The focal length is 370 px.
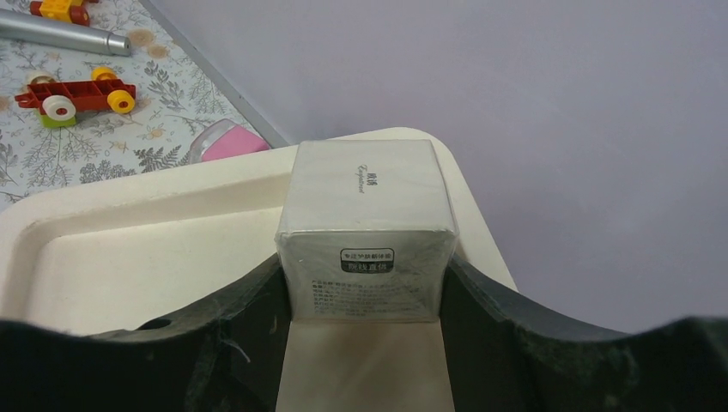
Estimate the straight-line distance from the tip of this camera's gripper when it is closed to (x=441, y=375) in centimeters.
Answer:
6.0

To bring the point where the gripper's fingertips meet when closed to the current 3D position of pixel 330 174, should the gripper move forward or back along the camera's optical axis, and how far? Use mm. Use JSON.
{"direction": "back", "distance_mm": 28}

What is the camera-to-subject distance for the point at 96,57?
51.9cm

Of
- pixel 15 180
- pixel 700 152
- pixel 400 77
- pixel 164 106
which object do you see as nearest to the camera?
pixel 700 152

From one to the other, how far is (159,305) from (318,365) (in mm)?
68

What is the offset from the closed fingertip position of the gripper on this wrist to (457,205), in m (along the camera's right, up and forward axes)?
(0.039, 0.020, 0.011)

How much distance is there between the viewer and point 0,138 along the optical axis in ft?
1.405

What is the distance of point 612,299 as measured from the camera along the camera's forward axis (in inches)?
10.78

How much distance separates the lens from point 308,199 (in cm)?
11.3

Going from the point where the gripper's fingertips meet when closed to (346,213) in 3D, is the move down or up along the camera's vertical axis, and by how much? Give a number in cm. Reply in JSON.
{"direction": "up", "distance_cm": 1.7}

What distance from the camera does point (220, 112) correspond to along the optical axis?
515mm

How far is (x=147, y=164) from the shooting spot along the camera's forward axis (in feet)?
1.478

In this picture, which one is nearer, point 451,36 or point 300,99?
point 451,36

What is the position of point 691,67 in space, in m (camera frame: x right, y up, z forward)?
(0.153, 0.067, 0.173)

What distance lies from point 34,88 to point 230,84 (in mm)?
223

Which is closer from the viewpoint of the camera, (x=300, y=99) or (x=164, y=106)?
(x=300, y=99)

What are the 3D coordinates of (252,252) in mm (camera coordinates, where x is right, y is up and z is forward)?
(-52, -19, 167)

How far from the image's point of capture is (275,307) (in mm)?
108

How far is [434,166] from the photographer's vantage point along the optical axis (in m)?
0.124

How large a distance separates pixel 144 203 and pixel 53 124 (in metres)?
0.411

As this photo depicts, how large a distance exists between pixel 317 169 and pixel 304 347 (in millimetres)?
74

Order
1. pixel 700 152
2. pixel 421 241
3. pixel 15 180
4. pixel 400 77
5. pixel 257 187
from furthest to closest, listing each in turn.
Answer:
pixel 15 180 > pixel 400 77 > pixel 700 152 > pixel 257 187 > pixel 421 241

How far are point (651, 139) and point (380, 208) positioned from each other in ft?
0.592

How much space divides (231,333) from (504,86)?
0.233 m

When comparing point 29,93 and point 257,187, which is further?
point 29,93

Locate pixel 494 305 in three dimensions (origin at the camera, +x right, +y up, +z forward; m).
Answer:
(0.029, -0.022, 0.085)

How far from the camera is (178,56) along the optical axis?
1.817ft
